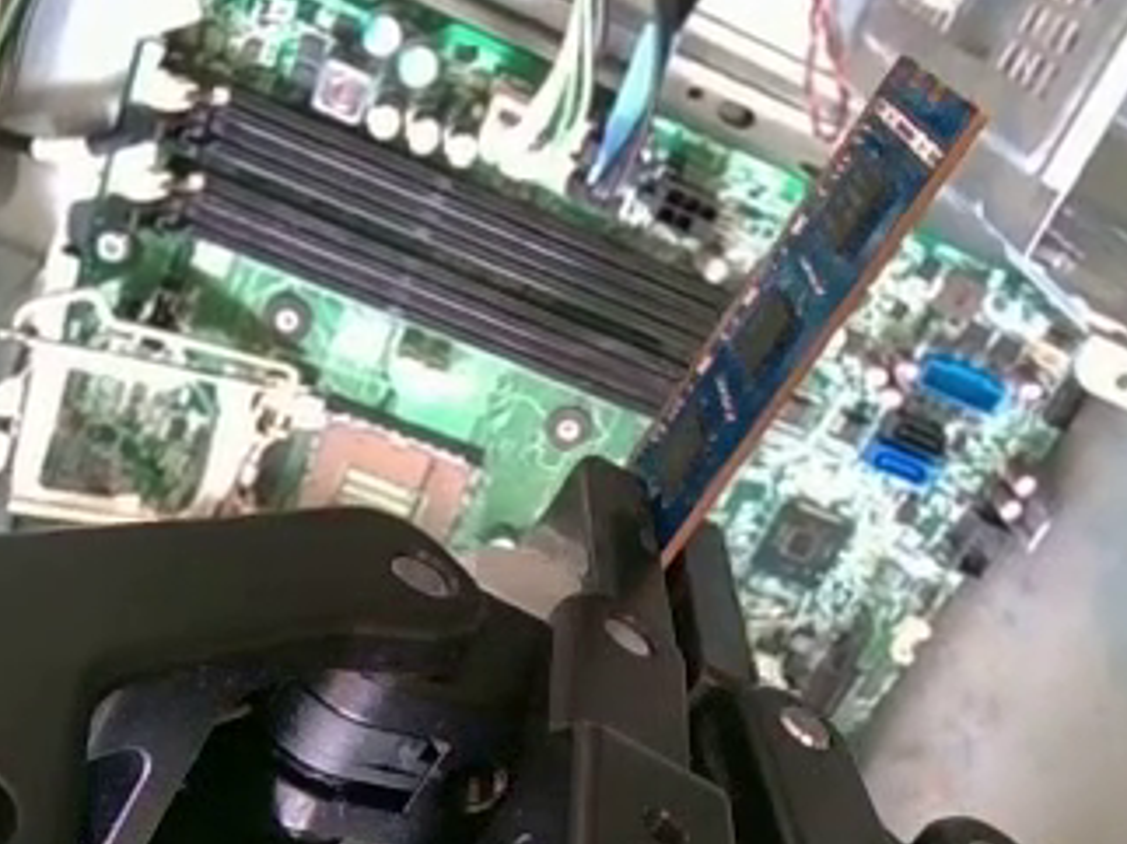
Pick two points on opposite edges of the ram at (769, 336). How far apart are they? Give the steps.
Real span ≈ 5.3 cm
Endpoints: (655, 499), (944, 87)
Apparent span = √((944 - 655)² + (499 - 87)²) = 503 px
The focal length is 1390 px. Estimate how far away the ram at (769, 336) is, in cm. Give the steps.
Distance = focal length · real span / apparent span = 1390 · 5.3 / 503 = 14.6 cm
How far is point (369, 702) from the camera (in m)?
0.111
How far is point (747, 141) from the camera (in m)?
0.328
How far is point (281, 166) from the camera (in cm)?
31.5
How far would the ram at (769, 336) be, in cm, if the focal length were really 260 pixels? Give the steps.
Distance = focal length · real span / apparent span = 260 · 5.3 / 503 = 2.7 cm
